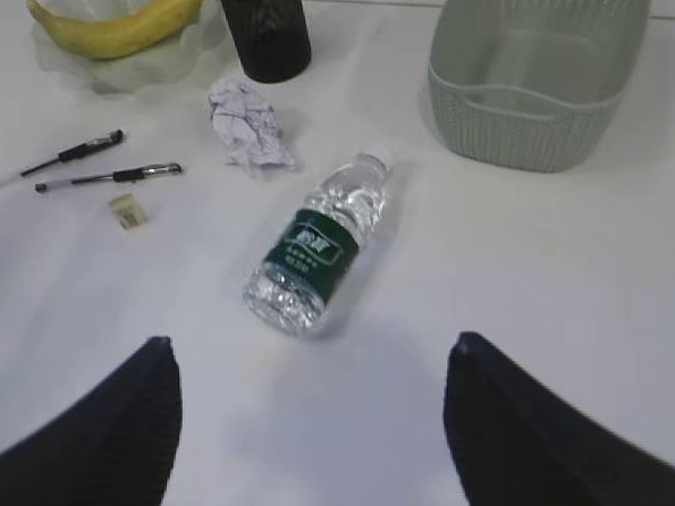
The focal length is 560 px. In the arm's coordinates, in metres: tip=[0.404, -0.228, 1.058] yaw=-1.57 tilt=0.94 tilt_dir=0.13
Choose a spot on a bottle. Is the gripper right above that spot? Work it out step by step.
Bottle: at (317, 244)
Spot straight below the gripper: (375, 480)
Error right in the image ~ -0.030 m
Error up in the image ~ 0.157 m
Image right, in the arm's axes = (cos(yaw), sin(yaw)) = (cos(-1.57), sin(-1.57)) = (0.001, -1.000)
Image up, in the arm's axes = (-sin(yaw), cos(yaw)) = (1.000, 0.001)
Move = error right * image right + error up * image up = -0.030 * (0.001, -1.000) + 0.157 * (1.000, 0.001) = (0.157, 0.030) m
New position = tip + move = (0.404, -0.228) + (0.157, 0.030) = (0.561, -0.198) m
Distance to move = sqrt(0.157**2 + 0.030**2) = 0.160 m
Lined up (within 0.02 m)? 0.160 >= 0.02, so no
